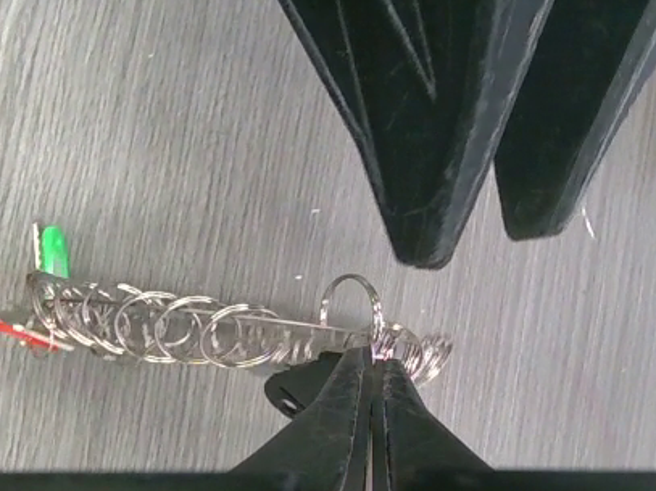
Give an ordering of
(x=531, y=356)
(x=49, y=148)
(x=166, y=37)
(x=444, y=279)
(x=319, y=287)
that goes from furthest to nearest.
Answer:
(x=531, y=356)
(x=444, y=279)
(x=319, y=287)
(x=166, y=37)
(x=49, y=148)

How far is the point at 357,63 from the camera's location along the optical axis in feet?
0.42

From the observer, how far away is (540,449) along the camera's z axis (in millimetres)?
392

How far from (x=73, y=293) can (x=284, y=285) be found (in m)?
0.10

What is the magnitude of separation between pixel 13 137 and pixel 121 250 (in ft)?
0.19

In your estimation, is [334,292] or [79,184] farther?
[334,292]

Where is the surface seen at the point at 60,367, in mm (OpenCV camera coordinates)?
(-110, 51, 267)

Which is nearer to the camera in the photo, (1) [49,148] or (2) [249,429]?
(1) [49,148]

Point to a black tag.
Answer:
[287,385]

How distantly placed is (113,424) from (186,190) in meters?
0.11

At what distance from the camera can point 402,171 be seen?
0.410 ft

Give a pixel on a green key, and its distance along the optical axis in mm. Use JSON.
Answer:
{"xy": [53, 248], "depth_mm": 266}

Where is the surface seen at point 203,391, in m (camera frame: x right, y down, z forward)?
(-0.057, 0.068, 0.294)

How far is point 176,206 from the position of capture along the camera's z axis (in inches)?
11.43

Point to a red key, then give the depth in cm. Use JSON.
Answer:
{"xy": [7, 329], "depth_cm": 25.7}

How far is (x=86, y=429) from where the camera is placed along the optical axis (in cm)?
27.1

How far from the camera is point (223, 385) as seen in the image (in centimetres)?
29.8

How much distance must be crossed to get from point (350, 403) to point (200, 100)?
220 millimetres

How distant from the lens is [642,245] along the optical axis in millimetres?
439

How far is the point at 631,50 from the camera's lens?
12.5 centimetres

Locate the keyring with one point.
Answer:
(187,329)
